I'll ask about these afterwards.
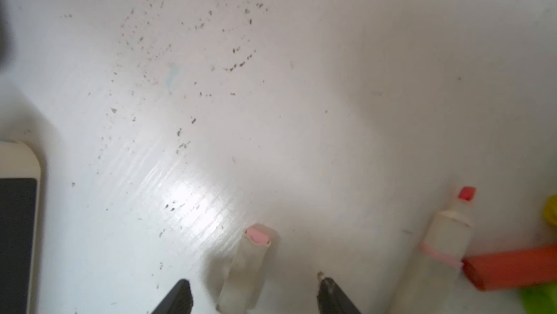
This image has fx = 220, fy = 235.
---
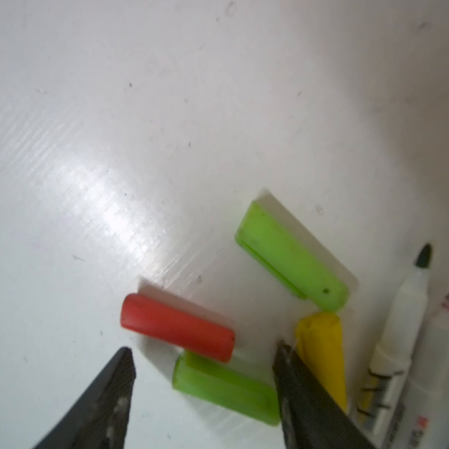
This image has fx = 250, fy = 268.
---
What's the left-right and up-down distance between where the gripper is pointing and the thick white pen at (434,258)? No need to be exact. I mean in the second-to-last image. right 3 in, up 1 in
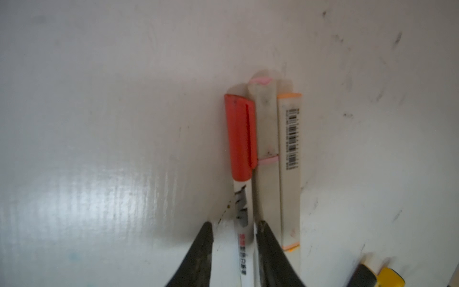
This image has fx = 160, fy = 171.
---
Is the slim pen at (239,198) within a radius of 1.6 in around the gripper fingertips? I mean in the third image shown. yes
